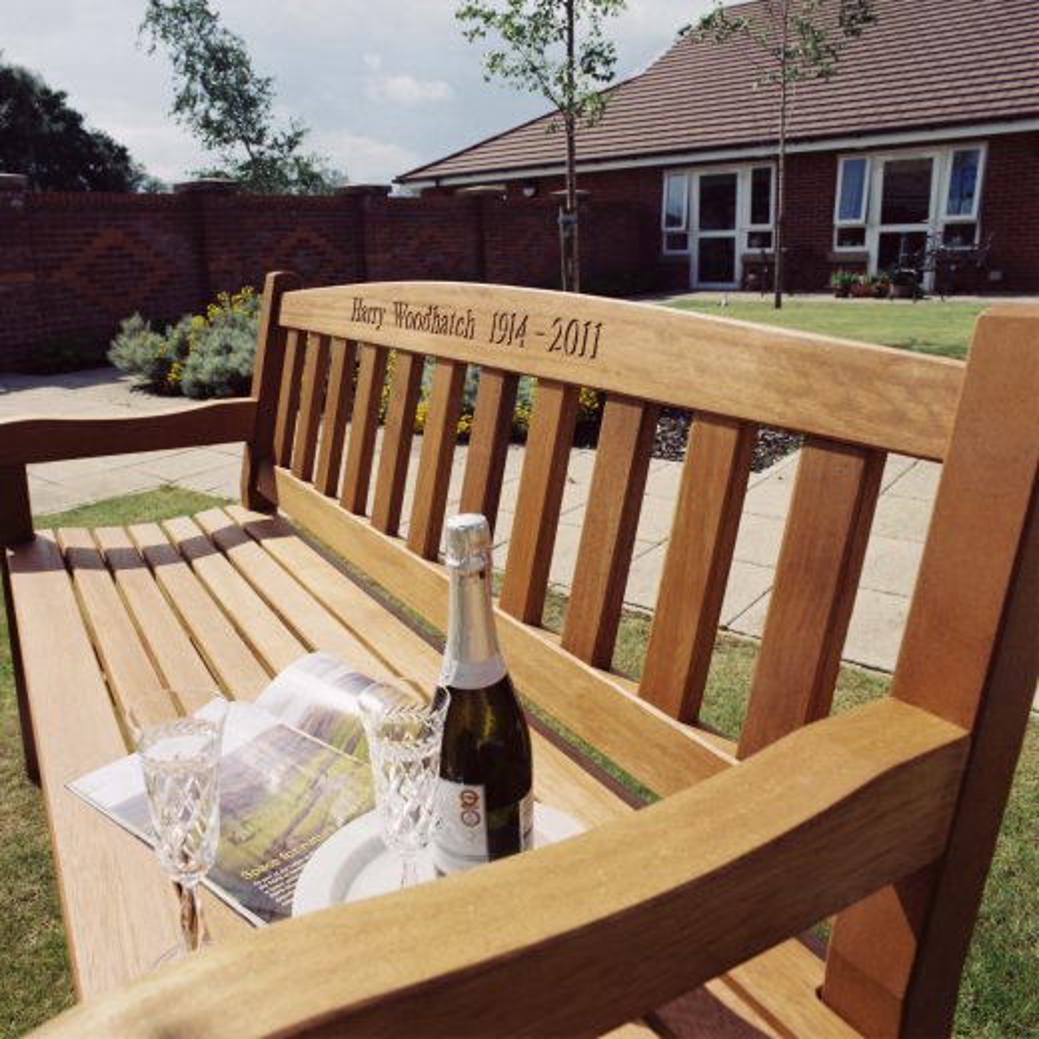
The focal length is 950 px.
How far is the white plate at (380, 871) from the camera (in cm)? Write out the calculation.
Opposite edges: (291, 908), (581, 823)
Physical span ≈ 36.3 cm
Apparent span = √((581 - 291)² + (908 - 823)²) = 302 px
Depth = focal length · physical span / apparent span = 950 · 36.3 / 302 = 114.2 cm
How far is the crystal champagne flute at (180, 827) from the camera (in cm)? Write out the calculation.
Opposite edges: (188, 712), (175, 956)
Physical span ≈ 28.2 cm
Apparent span = √((188 - 175)² + (956 - 712)²) = 244 px
Depth = focal length · physical span / apparent span = 950 · 28.2 / 244 = 109.8 cm
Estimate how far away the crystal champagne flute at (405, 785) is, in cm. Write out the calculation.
Opposite edges: (412, 696), (399, 885)
Physical span ≈ 21.5 cm
Apparent span = √((412 - 399)² + (885 - 696)²) = 189 px
Depth = focal length · physical span / apparent span = 950 · 21.5 / 189 = 108.1 cm
